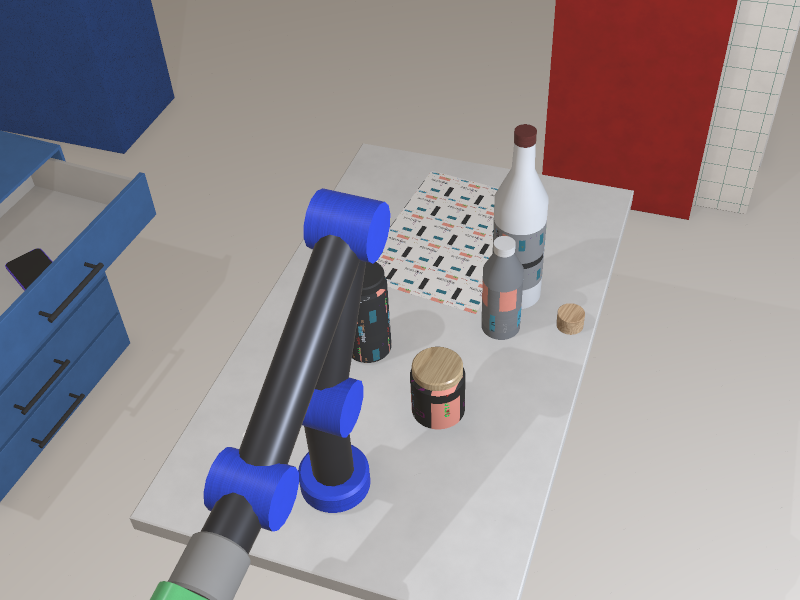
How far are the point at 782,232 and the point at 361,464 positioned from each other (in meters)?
1.81

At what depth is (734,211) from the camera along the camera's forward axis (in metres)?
2.68

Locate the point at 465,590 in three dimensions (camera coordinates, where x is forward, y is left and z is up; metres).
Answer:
(1.140, -0.078, -0.344)

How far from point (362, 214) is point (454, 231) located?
575mm

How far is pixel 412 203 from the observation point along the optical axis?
1.65 m

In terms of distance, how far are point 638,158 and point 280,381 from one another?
5.933 ft

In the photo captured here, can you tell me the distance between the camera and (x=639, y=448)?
2.13 metres

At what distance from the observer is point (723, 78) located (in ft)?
7.93

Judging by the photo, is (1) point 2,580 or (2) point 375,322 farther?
(1) point 2,580

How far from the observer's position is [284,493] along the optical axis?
1.00 metres

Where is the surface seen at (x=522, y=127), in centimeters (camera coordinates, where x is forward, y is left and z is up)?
(128.3, -16.3, 23.0)

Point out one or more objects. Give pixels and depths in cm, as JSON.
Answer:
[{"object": "jar", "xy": [437, 388], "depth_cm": 124.6}]

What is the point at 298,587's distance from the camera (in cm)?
193.0

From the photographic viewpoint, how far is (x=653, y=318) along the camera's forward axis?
241.1cm

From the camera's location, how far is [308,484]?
1213 millimetres

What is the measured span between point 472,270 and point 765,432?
999 millimetres

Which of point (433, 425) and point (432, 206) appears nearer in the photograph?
point (433, 425)

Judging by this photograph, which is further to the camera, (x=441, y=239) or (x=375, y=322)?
(x=441, y=239)
